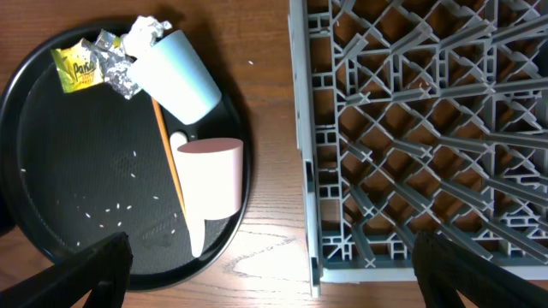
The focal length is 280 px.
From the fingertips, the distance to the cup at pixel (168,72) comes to 26 centimeters.
